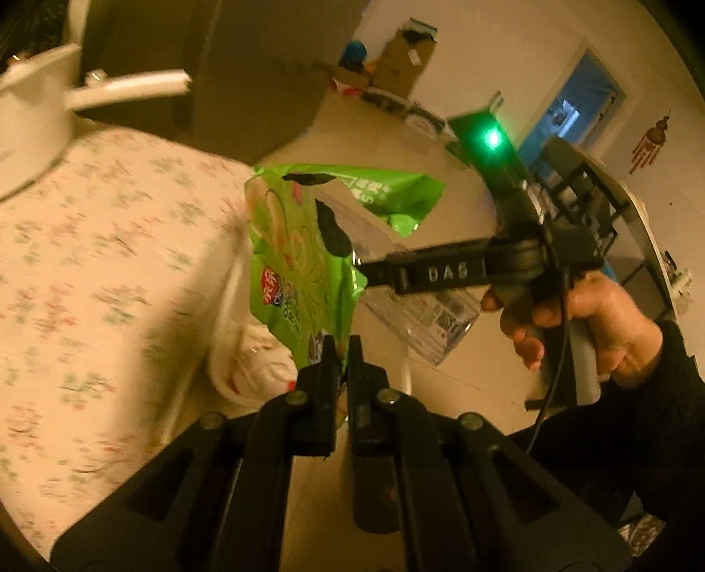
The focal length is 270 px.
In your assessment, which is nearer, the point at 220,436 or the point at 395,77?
the point at 220,436

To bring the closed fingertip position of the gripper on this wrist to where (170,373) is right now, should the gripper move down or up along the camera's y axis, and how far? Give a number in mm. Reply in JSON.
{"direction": "down", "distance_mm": 50}

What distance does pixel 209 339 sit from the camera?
0.274 meters

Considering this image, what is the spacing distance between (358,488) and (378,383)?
47.0 centimetres

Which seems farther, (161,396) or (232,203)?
(232,203)

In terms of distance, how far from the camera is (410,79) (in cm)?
182.4

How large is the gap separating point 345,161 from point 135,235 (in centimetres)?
106.4

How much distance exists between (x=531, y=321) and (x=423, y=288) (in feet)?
0.266

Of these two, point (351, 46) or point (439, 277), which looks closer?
point (439, 277)

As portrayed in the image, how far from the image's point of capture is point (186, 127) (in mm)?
422

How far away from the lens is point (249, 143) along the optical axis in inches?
27.40

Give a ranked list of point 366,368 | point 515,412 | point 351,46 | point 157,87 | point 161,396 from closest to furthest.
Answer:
point 366,368, point 161,396, point 157,87, point 515,412, point 351,46

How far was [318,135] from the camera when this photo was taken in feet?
3.991

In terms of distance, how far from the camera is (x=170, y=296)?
0.651ft

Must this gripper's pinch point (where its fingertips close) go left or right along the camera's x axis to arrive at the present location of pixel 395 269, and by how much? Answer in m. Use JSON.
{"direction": "right", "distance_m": 0.028}

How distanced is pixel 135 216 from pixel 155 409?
0.196 m

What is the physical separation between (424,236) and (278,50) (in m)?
0.823

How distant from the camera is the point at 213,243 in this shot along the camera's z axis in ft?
0.819

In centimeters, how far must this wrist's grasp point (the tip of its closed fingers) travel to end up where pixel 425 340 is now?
8.1

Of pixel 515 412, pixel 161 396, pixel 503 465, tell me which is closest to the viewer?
pixel 503 465

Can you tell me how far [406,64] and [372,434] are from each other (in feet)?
8.321

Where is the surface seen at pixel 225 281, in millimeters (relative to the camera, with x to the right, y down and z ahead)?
(-131, 5, 288)

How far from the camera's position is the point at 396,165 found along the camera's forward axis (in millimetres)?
1344

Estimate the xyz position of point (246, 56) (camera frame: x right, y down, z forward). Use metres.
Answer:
(-0.203, -0.475, 0.412)

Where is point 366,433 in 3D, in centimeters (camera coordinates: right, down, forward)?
(0.8, 4.7, 7.2)

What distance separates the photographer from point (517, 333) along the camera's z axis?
0.146 meters

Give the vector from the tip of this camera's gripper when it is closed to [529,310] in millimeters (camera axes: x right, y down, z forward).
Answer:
(117, -14, 7)
